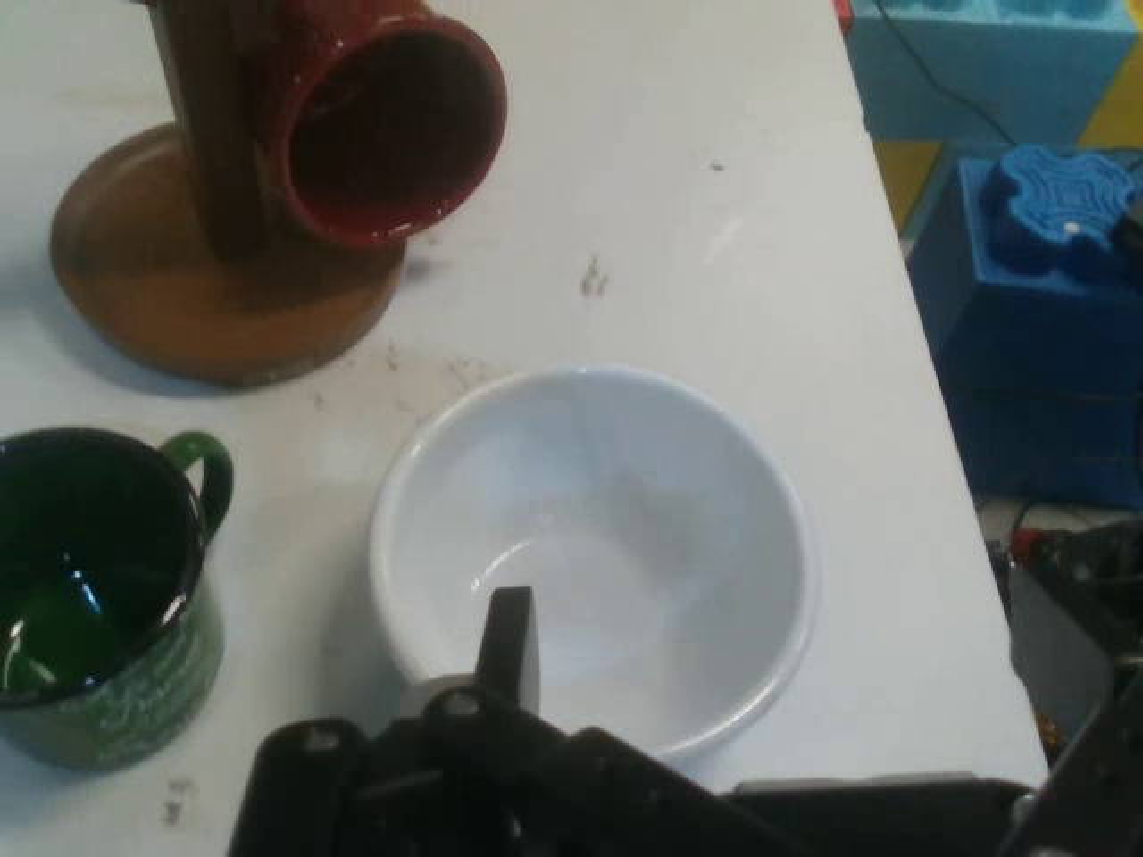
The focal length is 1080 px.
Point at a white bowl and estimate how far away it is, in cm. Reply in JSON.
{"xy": [597, 536], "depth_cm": 40.3}
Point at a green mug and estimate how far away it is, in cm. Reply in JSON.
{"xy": [99, 600], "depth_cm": 38.3}
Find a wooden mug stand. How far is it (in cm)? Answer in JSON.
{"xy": [215, 293], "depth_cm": 46.6}
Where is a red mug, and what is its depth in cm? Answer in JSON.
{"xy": [384, 118], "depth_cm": 49.5}
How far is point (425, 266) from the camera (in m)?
0.502
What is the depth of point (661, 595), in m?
0.393
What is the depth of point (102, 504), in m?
0.361
